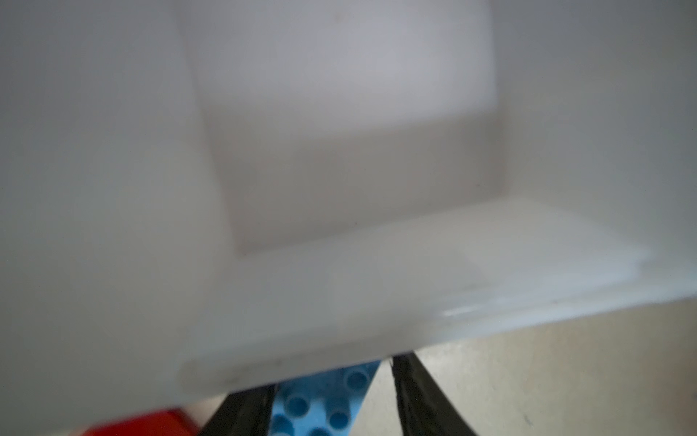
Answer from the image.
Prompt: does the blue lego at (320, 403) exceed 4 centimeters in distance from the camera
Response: yes

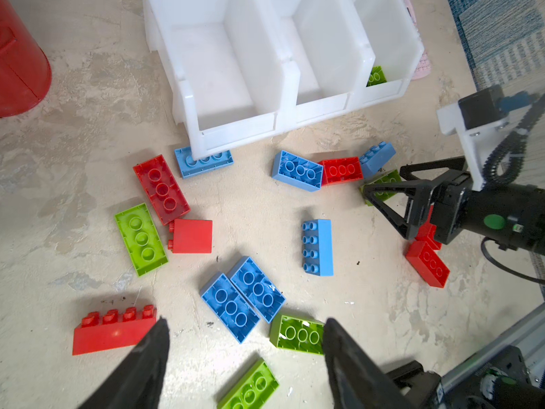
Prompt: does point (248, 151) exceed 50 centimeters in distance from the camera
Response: no

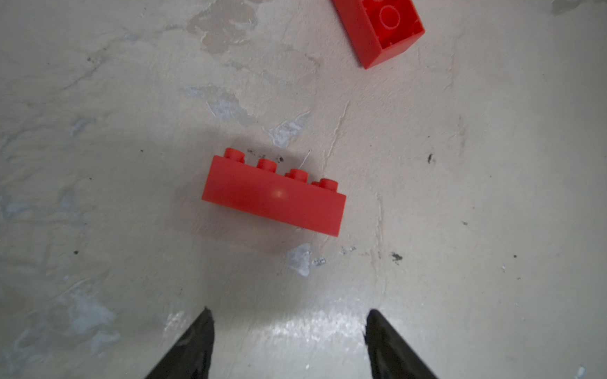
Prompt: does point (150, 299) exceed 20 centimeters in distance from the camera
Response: no

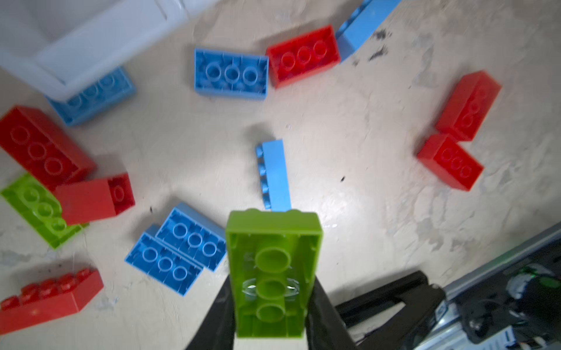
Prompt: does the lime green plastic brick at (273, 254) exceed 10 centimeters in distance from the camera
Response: no

